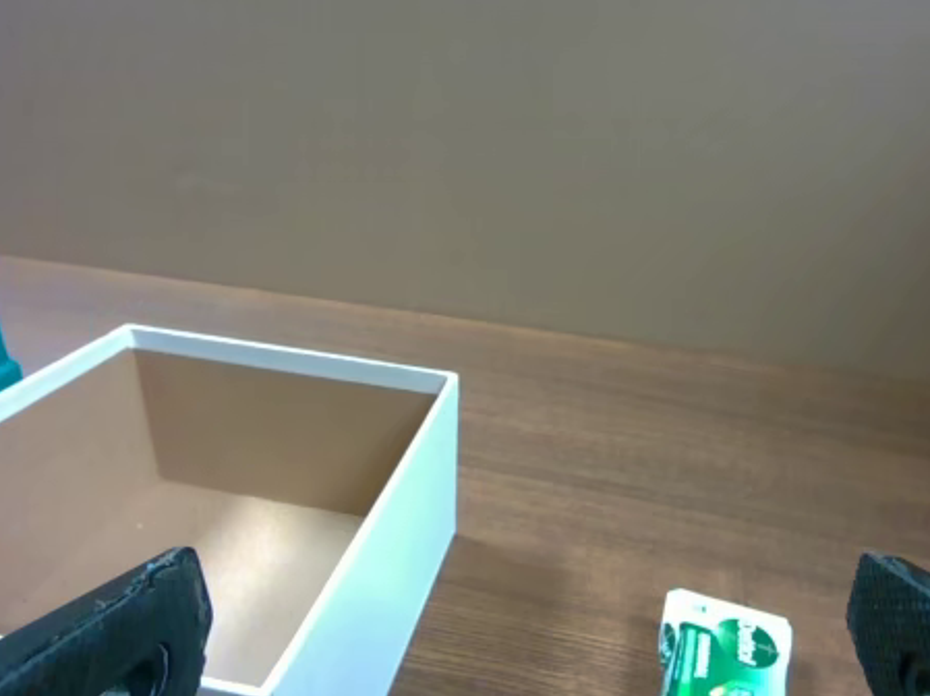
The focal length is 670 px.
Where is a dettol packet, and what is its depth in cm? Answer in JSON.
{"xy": [723, 653], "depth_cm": 28.0}
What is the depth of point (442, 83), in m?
0.56
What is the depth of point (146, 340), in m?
0.35
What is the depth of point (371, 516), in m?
0.24
